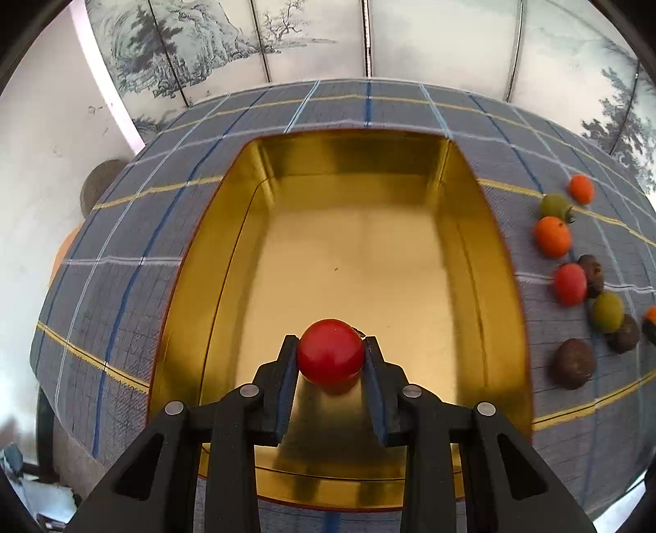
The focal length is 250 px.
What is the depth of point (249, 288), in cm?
16.9
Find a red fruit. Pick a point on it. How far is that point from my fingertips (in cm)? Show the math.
Where the fingertips would meet: at (328, 343), depth ≈ 13.1 cm
Red fruit: at (331, 350), depth ≈ 10.4 cm
Forward = object depth - fingertip depth = 10.4 - 13.1 = -2.7 cm
Right of the fingertips ≈ 0.1 cm
Down from the fingertips ≈ -0.4 cm
Total distance = √(forward² + right² + down²) = √((-2.7)² + 0.1² + (-0.4)²) = 2.7 cm
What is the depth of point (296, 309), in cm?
15.9
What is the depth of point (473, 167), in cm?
21.9
